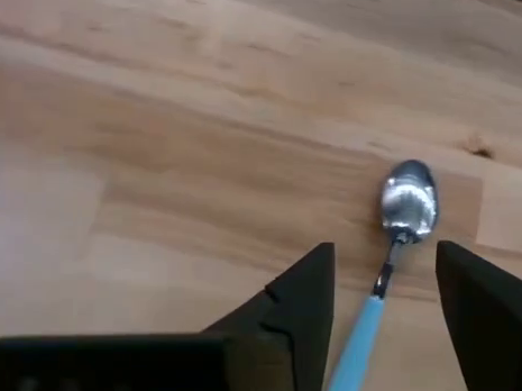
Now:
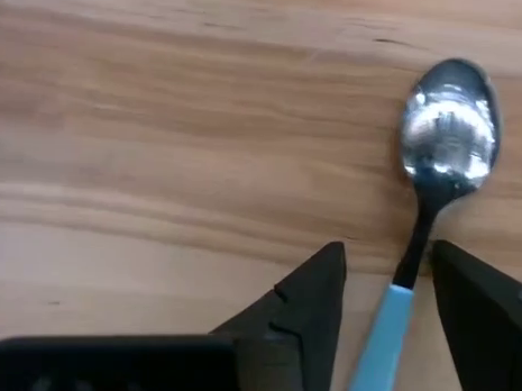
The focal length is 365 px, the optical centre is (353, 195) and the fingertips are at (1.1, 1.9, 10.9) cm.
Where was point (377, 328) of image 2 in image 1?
[356, 331]
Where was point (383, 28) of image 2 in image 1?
[373, 138]
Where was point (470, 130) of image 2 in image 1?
[421, 204]
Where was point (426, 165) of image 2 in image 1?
[394, 222]
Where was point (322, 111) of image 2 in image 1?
[334, 182]
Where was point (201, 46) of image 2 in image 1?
[265, 133]
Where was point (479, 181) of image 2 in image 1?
[425, 235]
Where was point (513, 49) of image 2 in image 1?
[447, 159]
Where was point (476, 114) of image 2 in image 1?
[425, 194]
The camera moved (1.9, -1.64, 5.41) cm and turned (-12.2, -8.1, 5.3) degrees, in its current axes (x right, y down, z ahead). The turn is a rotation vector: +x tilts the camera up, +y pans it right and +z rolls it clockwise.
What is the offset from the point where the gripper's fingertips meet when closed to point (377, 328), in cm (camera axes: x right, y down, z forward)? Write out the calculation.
In image 1: (356, 331)
Lens distortion: small
Without the rotation = (356, 331) rotated by (12.2, 8.1, -5.3) degrees = (415, 246)
Shift in y = 246 - 328 = -82 px
Pixels from centre = 246 - 195 = 51 px
Depth = (focal length * move down - pixels from centre * move ahead) / shift = (365 * (-1.64) - 51 * 5.41) / (-82) = (-598.6 - 275.91) / (-82) = -874.51 / (-82) = 10.7 cm
Right of the camera = (x - centre x) * depth / focal length = (377 - 353) * 10.7 / 365 = 0.7 cm
Down from the camera = (y - centre y) * depth / focal length = (328 - 195) * 10.7 / 365 = 3.9 cm
Offset = (right, down, depth) - fingertips = (0.7, 3.9, 10.7) - (1.1, 1.9, 10.9) = (-0.4, 2.0, -0.2) cm
Between the fingers? no
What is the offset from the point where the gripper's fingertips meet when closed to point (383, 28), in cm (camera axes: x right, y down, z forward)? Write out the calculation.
In image 1: (373, 138)
Lens distortion: small
Without the rotation = (373, 138) rotated by (12.2, 8.1, -5.3) degrees = (419, 48)
Shift in x = 419 - 383 = 36 px
Pixels from centre = 419 - 353 = 66 px
Depth = (focal length * move right - pixels from centre * move ahead) / shift = (365 * 1.9 - 66 * 5.41) / 36 = (693.5 - 357.06) / 36 = 336.44 / 36 = 9.3 cm
Right of the camera = (x - centre x) * depth / focal length = (383 - 353) * 9.3 / 365 = 0.8 cm
Down from the camera = (y - centre y) * depth / focal length = (28 - 195) * 9.3 / 365 = -4.3 cm
Offset = (right, down, depth) - fingertips = (0.8, -4.3, 9.3) - (1.1, 1.9, 10.9) = (-0.3, -6.2, -1.6) cm
Between the fingers? no
